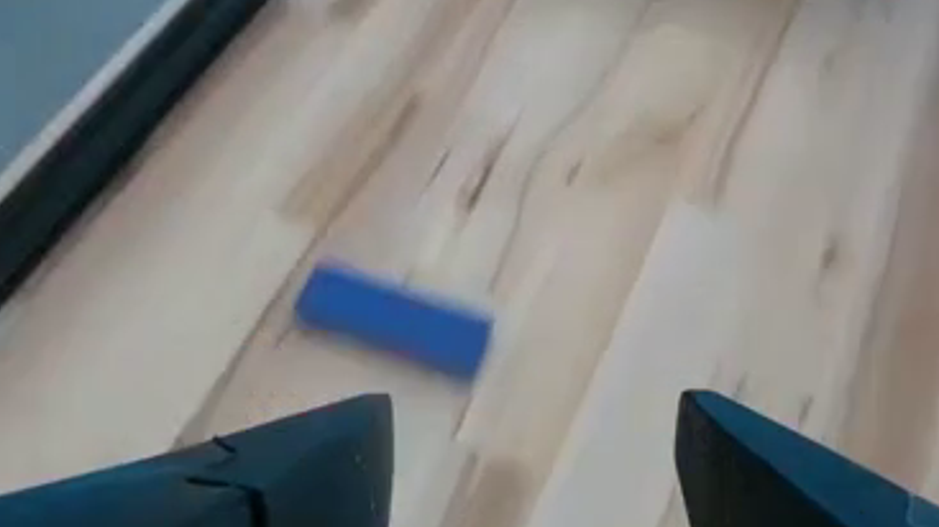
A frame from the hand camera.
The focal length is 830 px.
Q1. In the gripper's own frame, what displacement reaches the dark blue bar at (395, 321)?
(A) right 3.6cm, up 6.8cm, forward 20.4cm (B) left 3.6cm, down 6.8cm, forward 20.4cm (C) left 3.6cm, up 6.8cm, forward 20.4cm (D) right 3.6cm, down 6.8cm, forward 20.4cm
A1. B

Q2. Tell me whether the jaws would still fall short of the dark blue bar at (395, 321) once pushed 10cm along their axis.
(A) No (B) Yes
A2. B

